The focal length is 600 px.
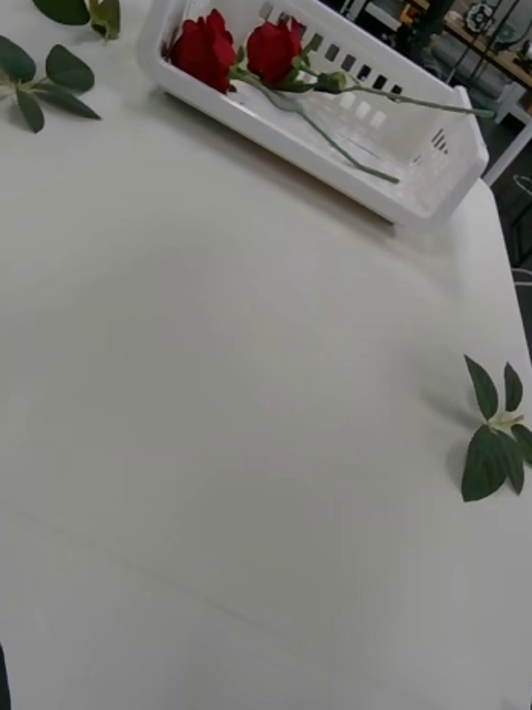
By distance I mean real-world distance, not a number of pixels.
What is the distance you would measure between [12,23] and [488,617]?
0.65 m

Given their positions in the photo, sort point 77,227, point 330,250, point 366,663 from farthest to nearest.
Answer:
point 330,250
point 77,227
point 366,663

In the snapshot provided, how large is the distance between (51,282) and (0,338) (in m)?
0.06

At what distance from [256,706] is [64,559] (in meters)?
0.11

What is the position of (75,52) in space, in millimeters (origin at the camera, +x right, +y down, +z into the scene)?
(-190, -302, 595)

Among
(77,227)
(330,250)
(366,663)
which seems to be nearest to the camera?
(366,663)

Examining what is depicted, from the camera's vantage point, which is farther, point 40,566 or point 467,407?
point 467,407

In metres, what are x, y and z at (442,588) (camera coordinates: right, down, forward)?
(0.108, 0.142, 0.363)

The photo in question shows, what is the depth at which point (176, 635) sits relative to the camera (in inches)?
10.65

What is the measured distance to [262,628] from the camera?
292mm

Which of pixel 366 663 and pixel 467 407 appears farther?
pixel 467 407

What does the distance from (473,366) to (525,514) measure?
5.82 inches

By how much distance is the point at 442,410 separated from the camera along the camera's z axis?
49.0 cm

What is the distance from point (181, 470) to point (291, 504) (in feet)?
0.23

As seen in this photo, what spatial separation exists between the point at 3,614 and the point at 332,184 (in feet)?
1.69

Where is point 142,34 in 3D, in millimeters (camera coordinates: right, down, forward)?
(-118, -308, 571)

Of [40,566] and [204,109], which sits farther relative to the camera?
[204,109]

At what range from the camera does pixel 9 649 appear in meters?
0.24

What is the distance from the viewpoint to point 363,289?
0.56 m

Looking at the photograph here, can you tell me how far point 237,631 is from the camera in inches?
11.22

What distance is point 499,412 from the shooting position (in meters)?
0.53

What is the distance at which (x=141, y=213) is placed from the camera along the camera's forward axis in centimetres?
47.0

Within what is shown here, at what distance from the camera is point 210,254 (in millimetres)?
478
